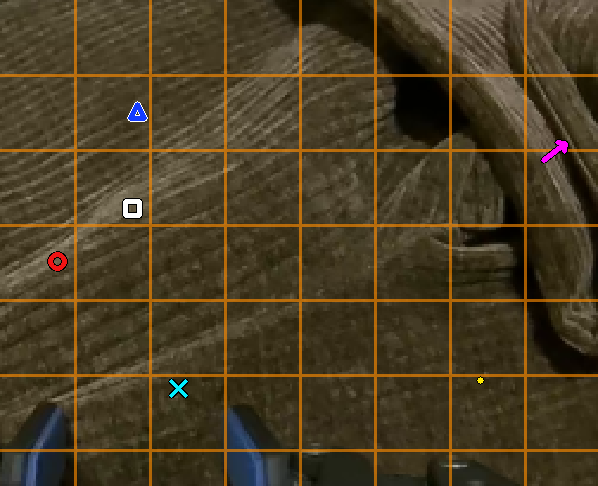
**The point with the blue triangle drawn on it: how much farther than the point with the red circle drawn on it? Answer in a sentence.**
The gap is 42 mm.

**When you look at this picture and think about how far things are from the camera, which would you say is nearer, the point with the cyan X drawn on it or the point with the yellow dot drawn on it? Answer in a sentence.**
Pretty sure it's the point with the cyan X drawn on it.

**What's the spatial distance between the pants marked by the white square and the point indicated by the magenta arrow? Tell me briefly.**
About 157 mm, straight-line.

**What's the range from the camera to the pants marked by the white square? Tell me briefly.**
Roughly 201 mm.

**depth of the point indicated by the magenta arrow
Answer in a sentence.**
It's about 220 mm away.

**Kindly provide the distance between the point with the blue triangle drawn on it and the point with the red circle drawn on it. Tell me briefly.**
Around 71 mm, point to point.

